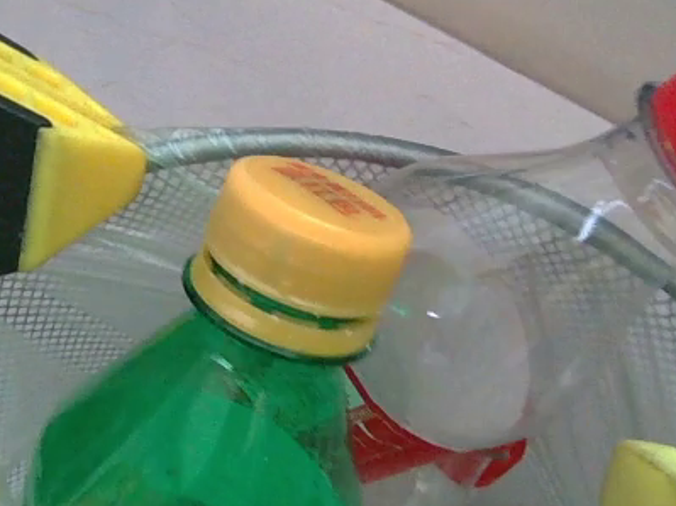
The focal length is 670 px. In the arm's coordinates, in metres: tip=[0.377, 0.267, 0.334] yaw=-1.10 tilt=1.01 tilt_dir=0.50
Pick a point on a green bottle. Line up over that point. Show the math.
Green bottle: at (197, 473)
Where the gripper would land: (299, 486)
Error right in the image: about -0.015 m
Error up in the image: about 0.001 m
Image right, in the arm's axes = (cos(yaw), sin(yaw)) = (cos(-1.10), sin(-1.10)) = (0.454, -0.891)
Image up, in the arm's axes = (-sin(yaw), cos(yaw)) = (0.891, 0.454)
Move = error right * image right + error up * image up = -0.015 * (0.454, -0.891) + 0.001 * (0.891, 0.454) = (-0.006, 0.014) m
Goal = tip + move = (0.377, 0.267) + (-0.006, 0.014) = (0.371, 0.281) m
Length of the move = sqrt((-0.006)^2 + 0.014^2) = 0.015 m
Lined up before the move (within 0.02 m)? 0.015 < 0.02, so yes
